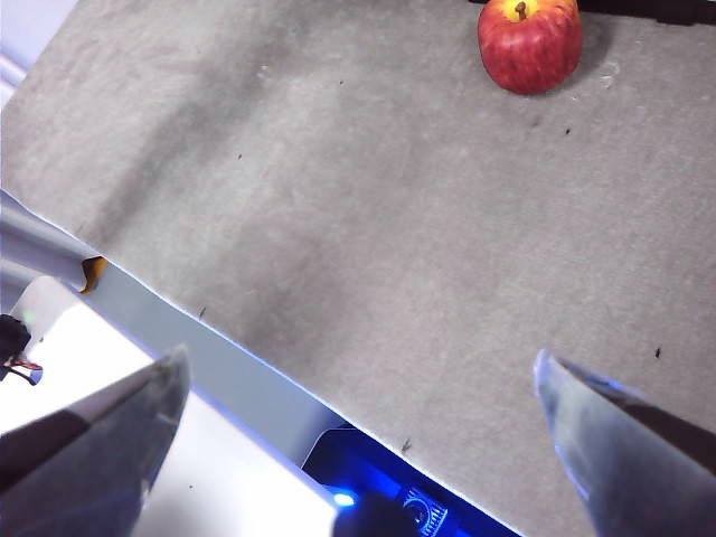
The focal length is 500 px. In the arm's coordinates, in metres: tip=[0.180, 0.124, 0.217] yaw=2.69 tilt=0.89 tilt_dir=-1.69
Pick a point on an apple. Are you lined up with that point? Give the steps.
Apple: pixel (528, 38)
Where the gripper would land if lowered straight down: (489, 452)
Gap right in the image: about 0.060 m
Gap up in the image: about 0.247 m
Image right, in the arm's axes = (cos(yaw), sin(yaw)) = (cos(2.69), sin(2.69)) = (-0.900, 0.436)
Image up, in the arm's axes = (-sin(yaw), cos(yaw)) = (-0.436, -0.900)
Move = gap right * image right + gap up * image up = 0.060 * (-0.900, 0.436) + 0.247 * (-0.436, -0.900) = (-0.162, -0.196) m
Target = tip + move = (0.180, 0.124) + (-0.162, -0.196) = (0.018, -0.072) m
Distance to move = sqrt((-0.162)^2 + (-0.196)^2) = 0.254 m
Lined up (within 0.02 m)? 0.254 >= 0.02, so no
